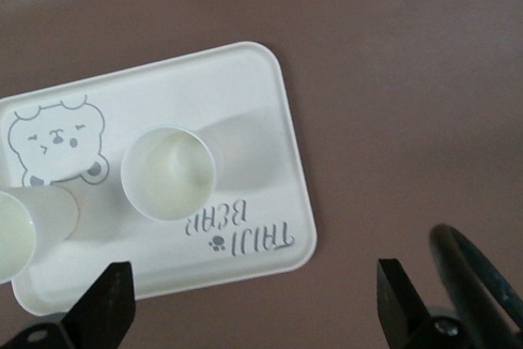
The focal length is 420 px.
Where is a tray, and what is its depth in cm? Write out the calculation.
Pixel: (220, 92)
Edges: (124, 71), (171, 292)
Size in pixels = sqrt((171 - 124)^2 + (292 - 71)^2) = 226 px
True size ≈ 22.3 cm
Depth = focal length * true size / size in pixels = 420 * 22.3 / 226 = 41.4 cm
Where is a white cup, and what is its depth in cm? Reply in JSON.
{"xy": [168, 172], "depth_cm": 40.7}
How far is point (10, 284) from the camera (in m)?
0.420
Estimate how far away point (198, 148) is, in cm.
40.5
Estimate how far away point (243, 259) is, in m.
0.402
